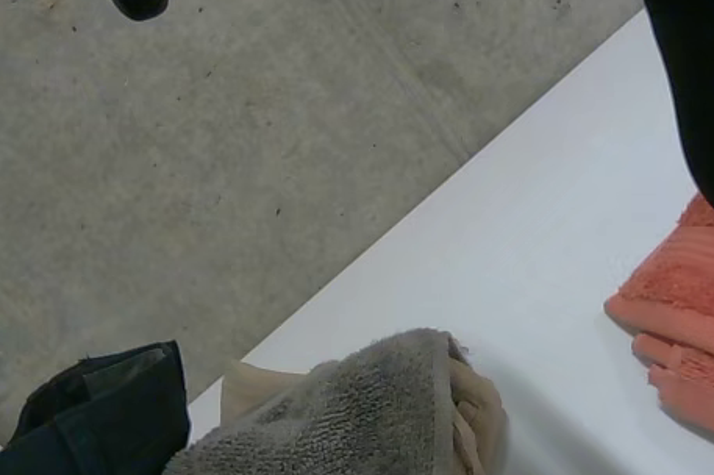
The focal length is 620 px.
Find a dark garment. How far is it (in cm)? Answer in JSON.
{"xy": [91, 447], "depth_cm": 29.4}
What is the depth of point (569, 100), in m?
0.678
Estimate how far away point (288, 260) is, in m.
0.682
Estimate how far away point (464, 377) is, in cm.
30.0
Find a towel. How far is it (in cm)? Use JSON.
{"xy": [383, 436], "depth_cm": 26.2}
